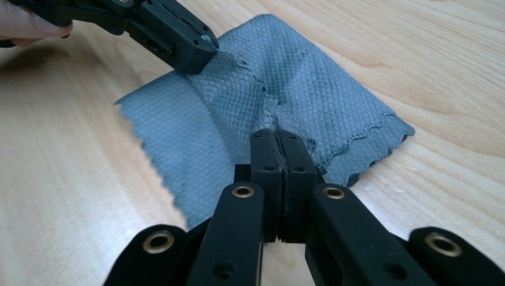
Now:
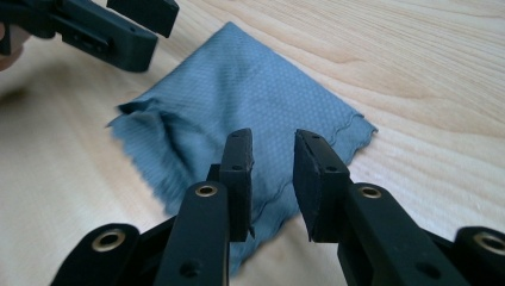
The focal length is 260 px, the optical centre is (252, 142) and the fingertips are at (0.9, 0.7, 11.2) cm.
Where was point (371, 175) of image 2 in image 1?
[390, 188]
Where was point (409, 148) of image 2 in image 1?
[431, 164]
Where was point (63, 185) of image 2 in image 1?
[67, 162]
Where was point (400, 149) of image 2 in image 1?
[422, 164]
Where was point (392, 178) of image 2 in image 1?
[412, 193]
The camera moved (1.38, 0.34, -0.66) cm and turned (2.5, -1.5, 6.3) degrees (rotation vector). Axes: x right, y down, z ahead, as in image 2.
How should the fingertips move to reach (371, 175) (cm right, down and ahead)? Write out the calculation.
In image 1: (390, 188)
Lens distortion: small
With the camera's turn undone = (390, 188) rotated by (-2.5, 1.5, -6.3) degrees = (405, 184)
Parallax in x = 405 - 371 = 34 px
Pixels from centre = 405 - 252 = 153 px
Depth = (focal length × move right - pixels from centre × move ahead) / parallax = (260 × 1.38 - 153 × (-0.66)) / 34 = (358.8 - (-100.98)) / 34 = 459.78 / 34 = 13.5 cm
Right of the camera = (x - centre x) × depth / focal length = (371 - 252) × 13.5 / 260 = 6.2 cm
Down from the camera = (y - centre y) × depth / focal length = (175 - 142) × 13.5 / 260 = 1.7 cm
Offset = (right, down, depth) - fingertips = (6.2, 1.7, 13.5) - (0.9, 0.7, 11.2) = (5.3, 1.0, 2.3) cm
Would the fingertips close on that exact spot? no
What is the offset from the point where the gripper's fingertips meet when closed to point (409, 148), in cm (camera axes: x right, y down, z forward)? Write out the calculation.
In image 1: (431, 164)
Lens distortion: small
With the camera's turn undone = (431, 164) rotated by (-2.5, 1.5, -6.3) degrees = (444, 155)
Parallax in x = 444 - 409 = 35 px
Pixels from centre = 444 - 252 = 192 px
Depth = (focal length × move right - pixels from centre × move ahead) / parallax = (260 × 1.38 - 192 × (-0.66)) / 35 = (358.8 - (-126.72)) / 35 = 485.52 / 35 = 13.9 cm
Right of the camera = (x - centre x) × depth / focal length = (409 - 252) × 13.9 / 260 = 8.4 cm
Down from the camera = (y - centre y) × depth / focal length = (148 - 142) × 13.9 / 260 = 0.3 cm
Offset = (right, down, depth) - fingertips = (8.4, 0.3, 13.9) - (0.9, 0.7, 11.2) = (7.5, -0.4, 2.7) cm
Would the fingertips close on that exact spot? no
